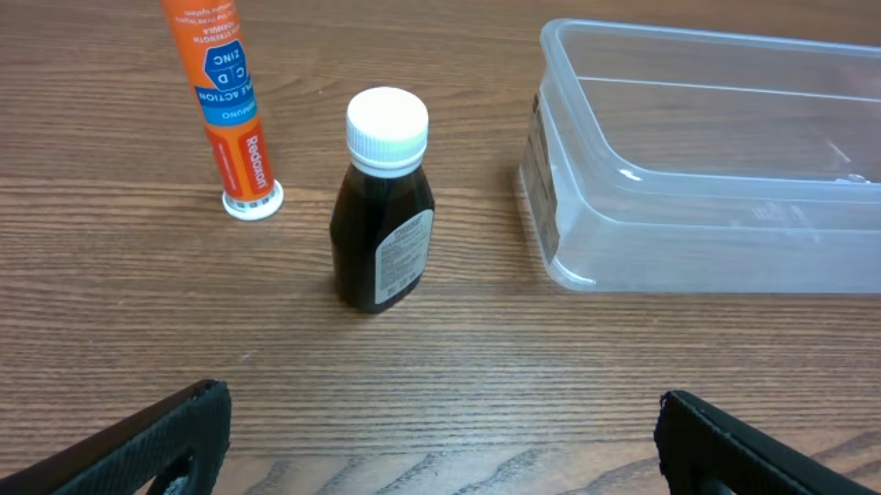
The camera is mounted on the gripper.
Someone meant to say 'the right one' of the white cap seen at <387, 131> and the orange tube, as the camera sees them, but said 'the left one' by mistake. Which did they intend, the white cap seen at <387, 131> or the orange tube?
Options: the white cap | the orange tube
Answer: the white cap
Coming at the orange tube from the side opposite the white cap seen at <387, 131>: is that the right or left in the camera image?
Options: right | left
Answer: left
